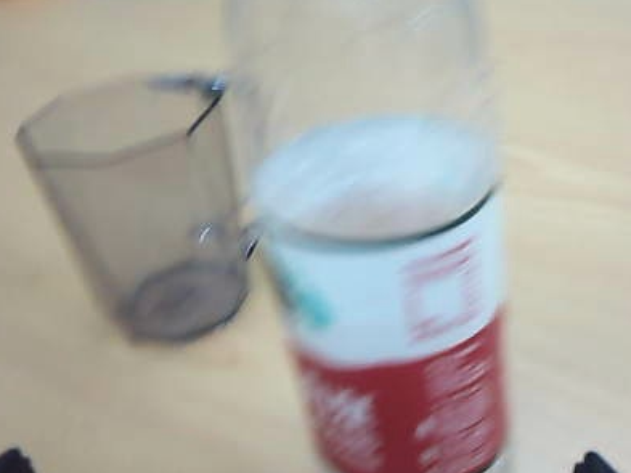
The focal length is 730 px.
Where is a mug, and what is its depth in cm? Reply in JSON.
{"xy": [150, 204], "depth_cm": 28.3}
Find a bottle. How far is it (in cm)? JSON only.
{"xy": [373, 214], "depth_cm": 16.3}
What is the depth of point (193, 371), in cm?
31.1
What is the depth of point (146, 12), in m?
0.78
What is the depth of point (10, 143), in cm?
53.1
